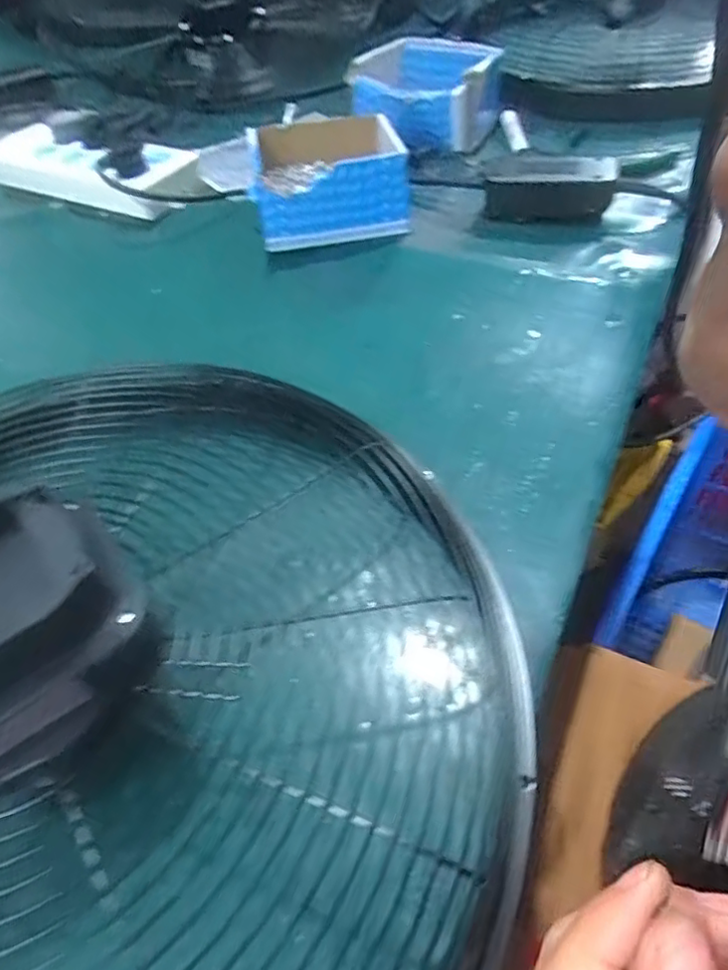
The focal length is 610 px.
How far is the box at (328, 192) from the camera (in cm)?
58.0
